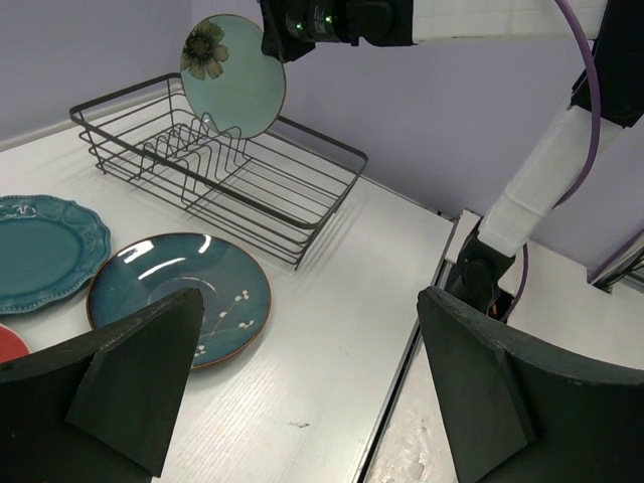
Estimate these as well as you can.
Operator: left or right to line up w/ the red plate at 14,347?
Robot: Left
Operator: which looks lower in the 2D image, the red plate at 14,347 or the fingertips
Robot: The red plate at 14,347
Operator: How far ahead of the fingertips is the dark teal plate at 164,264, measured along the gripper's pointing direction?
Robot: 23.1cm
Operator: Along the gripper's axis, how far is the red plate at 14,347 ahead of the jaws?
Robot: 8.7cm
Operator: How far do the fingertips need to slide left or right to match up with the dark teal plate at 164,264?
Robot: 20.6cm to the left
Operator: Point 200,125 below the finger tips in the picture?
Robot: No
